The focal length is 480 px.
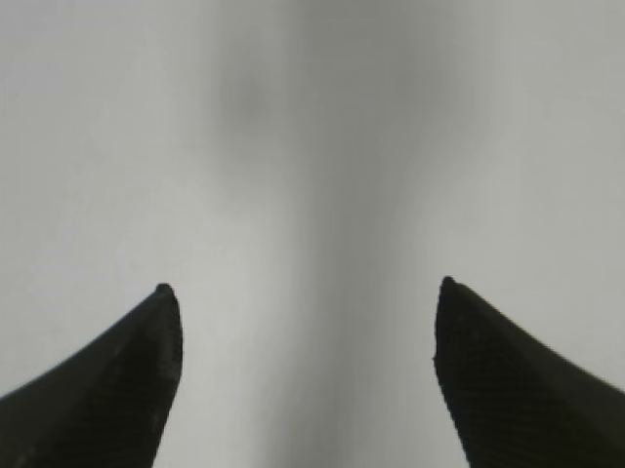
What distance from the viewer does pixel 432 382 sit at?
0.790ft

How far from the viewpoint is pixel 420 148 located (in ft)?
0.731

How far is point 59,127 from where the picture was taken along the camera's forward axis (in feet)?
0.687

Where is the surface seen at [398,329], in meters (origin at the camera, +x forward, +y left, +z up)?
(0.234, -0.041, -0.055)

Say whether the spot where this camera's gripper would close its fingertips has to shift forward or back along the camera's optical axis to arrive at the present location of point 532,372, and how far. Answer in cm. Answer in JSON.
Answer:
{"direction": "back", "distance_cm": 4.1}

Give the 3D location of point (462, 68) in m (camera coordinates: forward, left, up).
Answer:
(0.219, -0.067, 0.067)

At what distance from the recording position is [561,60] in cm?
22.3

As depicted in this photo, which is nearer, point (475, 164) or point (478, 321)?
point (478, 321)

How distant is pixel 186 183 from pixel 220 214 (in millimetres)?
21

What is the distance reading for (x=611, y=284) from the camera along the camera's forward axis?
0.239 metres

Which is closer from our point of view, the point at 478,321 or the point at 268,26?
the point at 478,321

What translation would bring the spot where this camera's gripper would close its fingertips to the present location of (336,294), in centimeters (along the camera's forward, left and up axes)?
(10.8, -1.2, -1.2)

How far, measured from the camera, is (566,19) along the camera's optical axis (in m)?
0.221

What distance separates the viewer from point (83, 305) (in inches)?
8.71

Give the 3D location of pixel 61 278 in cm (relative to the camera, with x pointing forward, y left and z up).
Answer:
(21.9, 11.5, -2.8)

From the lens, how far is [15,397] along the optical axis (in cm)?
7.4

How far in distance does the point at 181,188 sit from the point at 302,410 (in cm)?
12.3

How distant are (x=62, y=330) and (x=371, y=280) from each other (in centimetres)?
14.5

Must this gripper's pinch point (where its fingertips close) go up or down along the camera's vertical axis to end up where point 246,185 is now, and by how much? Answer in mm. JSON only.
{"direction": "up", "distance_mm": 39}

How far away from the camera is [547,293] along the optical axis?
23.8 centimetres

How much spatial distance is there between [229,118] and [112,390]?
152mm

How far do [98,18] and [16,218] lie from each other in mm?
95

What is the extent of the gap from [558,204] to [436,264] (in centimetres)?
6.5

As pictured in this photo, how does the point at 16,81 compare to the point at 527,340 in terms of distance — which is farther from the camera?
the point at 16,81

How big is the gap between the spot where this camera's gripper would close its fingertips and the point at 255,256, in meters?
0.106
